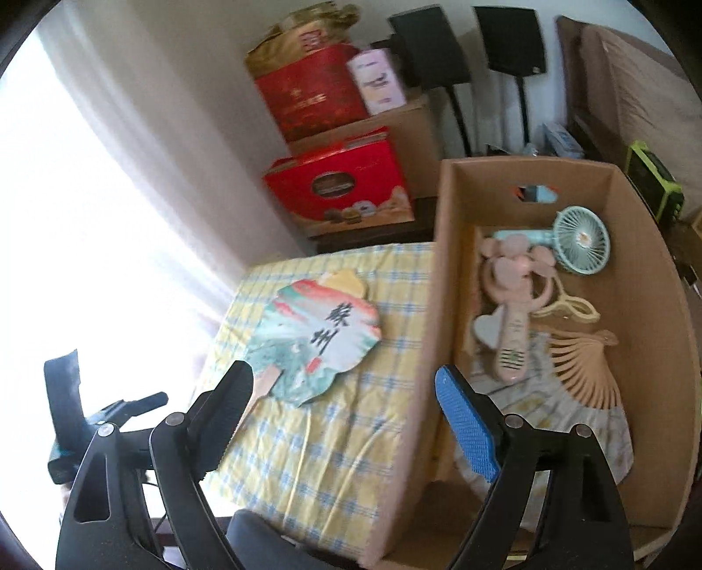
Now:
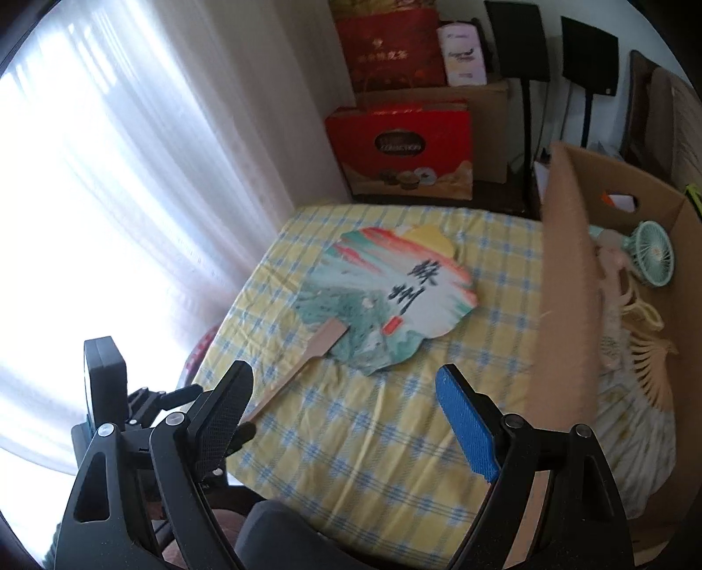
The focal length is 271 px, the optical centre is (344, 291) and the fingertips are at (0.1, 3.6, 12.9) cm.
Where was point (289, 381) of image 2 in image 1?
[247, 417]
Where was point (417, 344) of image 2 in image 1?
[332, 379]
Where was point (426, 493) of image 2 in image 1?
[350, 497]
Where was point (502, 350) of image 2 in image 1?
[407, 374]
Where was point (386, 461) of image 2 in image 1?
[316, 473]
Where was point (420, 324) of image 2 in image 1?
[334, 361]
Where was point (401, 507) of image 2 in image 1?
[332, 509]
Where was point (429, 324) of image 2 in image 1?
[341, 360]
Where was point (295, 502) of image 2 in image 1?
[259, 508]
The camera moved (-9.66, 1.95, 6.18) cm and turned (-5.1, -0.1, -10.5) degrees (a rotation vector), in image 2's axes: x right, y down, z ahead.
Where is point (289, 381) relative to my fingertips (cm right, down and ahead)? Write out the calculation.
In image 1: (247, 417)
Lens distortion: too large to triangulate
Depth by eye ≈ 26.6 cm
Right of the camera ≈ -5.6 cm
Down from the camera ≈ 9.4 cm
Offset = (right, down, depth) - fingertips = (-5.6, 9.4, 26.6) - (0.1, 3.6, 12.9) = (-5.7, 5.8, 13.7) cm
Between the fingers? no
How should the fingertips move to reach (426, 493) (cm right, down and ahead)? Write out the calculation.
In image 1: (350, 497)
Lens distortion: too large to triangulate
Depth by eye ≈ 16.7 cm
Right of the camera ≈ 6.7 cm
Down from the camera ≈ 16.5 cm
Offset = (right, down, depth) - fingertips = (6.7, 16.5, 16.7) - (0.1, 3.6, 12.9) = (6.6, 12.9, 3.8) cm
Between the fingers? no
